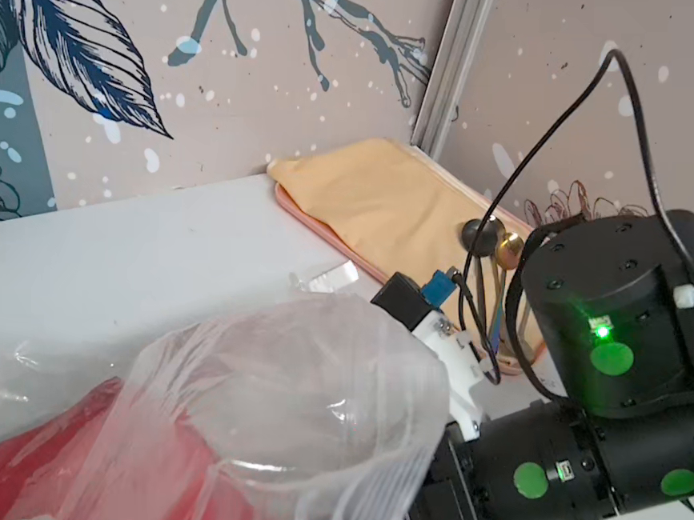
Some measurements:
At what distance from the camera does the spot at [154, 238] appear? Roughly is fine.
I'd say 0.60 metres.

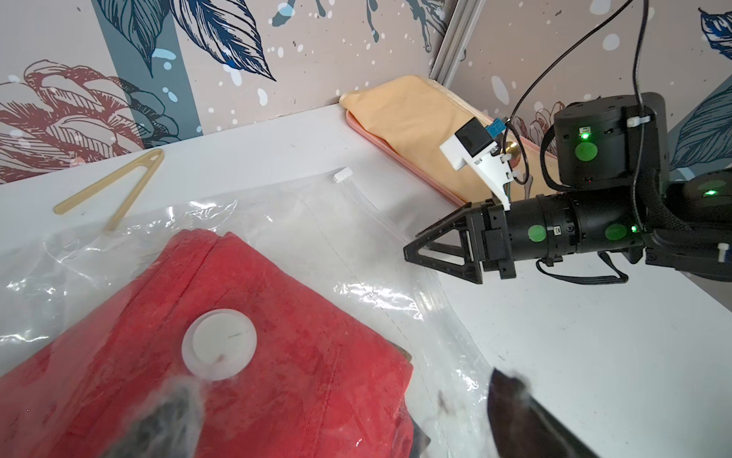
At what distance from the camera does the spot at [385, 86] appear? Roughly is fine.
I'd say 0.66 metres.

